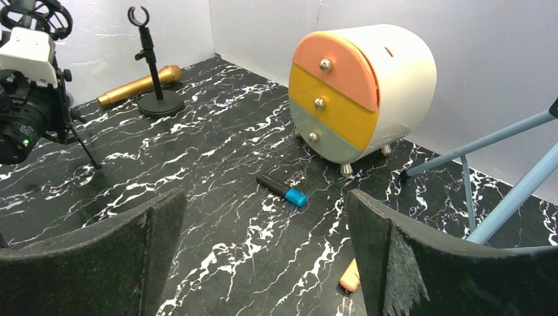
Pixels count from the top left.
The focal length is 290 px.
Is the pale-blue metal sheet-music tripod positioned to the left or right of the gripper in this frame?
right
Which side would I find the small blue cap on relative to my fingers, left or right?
right
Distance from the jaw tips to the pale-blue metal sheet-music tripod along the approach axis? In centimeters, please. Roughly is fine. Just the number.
9
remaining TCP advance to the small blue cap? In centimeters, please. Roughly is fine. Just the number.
20
